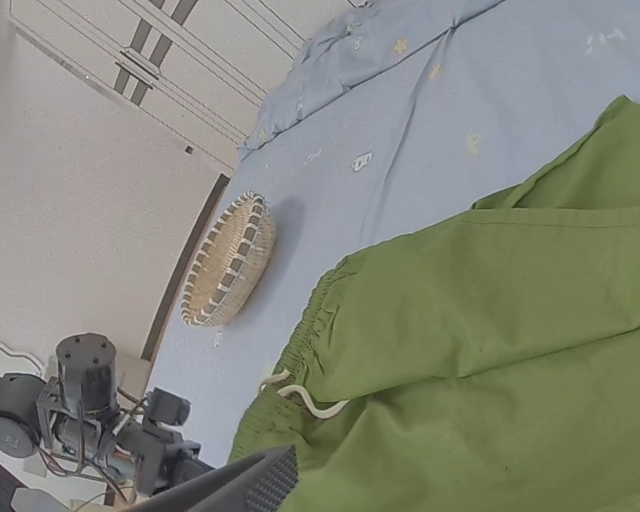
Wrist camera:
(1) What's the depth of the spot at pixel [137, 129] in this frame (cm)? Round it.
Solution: 346 centimetres
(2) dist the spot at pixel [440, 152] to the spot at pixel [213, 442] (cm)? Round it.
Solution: 56 centimetres
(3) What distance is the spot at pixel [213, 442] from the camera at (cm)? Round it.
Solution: 62 centimetres
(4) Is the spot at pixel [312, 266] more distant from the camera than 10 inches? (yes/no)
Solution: yes
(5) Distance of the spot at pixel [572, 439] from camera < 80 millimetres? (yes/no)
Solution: no
